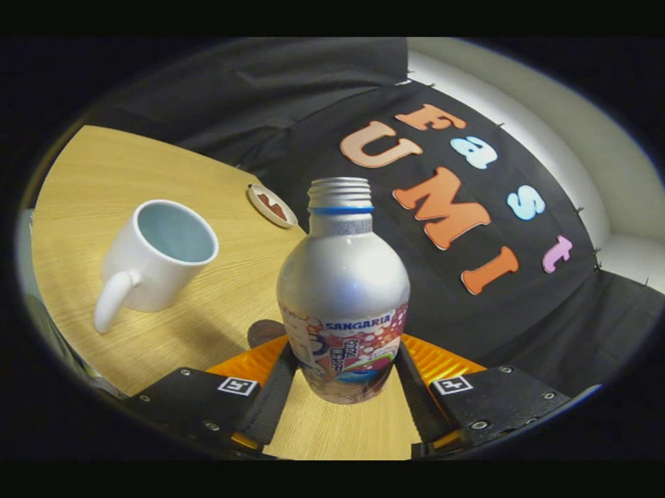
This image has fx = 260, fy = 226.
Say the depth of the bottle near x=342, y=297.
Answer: Roughly 8.4 centimeters from the viewpoint.
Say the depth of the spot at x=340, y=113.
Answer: Roughly 101.9 centimeters from the viewpoint.
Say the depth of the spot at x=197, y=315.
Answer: Roughly 19.9 centimeters from the viewpoint.
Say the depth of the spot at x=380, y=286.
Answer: Roughly 8.7 centimeters from the viewpoint.
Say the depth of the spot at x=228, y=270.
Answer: Roughly 31.6 centimeters from the viewpoint.
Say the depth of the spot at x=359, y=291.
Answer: Roughly 8.5 centimeters from the viewpoint.
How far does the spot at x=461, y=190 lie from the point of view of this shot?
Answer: Somewhere near 86.4 centimeters.
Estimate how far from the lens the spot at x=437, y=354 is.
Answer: Looks like 10.2 centimeters.
